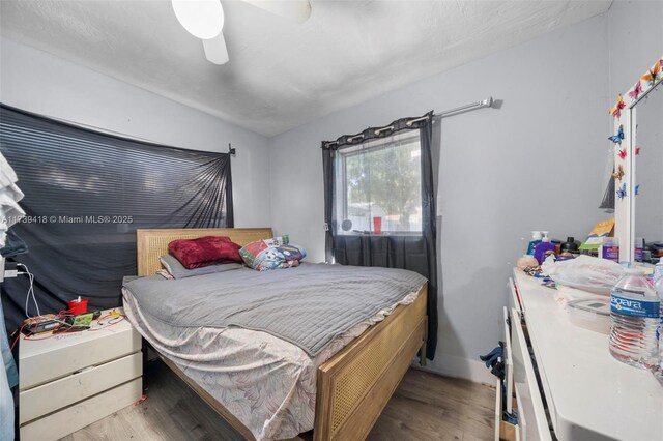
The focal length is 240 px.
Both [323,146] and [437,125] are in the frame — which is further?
[323,146]

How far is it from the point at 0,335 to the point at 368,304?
1.82 meters

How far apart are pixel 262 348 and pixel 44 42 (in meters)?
2.56

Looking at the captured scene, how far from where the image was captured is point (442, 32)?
1.60m

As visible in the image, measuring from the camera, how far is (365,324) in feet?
3.50

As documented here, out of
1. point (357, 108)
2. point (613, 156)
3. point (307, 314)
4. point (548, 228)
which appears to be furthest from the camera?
point (357, 108)

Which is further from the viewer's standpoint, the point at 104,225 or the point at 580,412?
the point at 104,225

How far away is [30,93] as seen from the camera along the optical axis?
5.61 feet

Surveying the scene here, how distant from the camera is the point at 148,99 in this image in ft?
7.48

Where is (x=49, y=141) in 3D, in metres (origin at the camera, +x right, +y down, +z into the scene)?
(-2.06, -0.58, 1.76)

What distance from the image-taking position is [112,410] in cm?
155

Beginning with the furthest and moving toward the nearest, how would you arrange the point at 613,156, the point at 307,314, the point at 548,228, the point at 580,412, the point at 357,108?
the point at 357,108, the point at 548,228, the point at 613,156, the point at 307,314, the point at 580,412

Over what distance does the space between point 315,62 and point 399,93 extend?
85 centimetres

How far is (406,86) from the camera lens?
2223 millimetres

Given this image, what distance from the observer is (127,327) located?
1694 mm

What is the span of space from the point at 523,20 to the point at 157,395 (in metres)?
3.54

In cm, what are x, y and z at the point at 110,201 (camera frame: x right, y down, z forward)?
(-186, -16, 203)

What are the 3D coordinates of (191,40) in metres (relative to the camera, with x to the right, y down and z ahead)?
(-0.96, -1.22, 1.64)

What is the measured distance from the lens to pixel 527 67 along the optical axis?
1.71 metres

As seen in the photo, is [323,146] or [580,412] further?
[323,146]

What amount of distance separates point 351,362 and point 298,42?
1.95 metres

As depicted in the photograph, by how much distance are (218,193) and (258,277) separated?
1383 mm

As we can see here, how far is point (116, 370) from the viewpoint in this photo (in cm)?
159
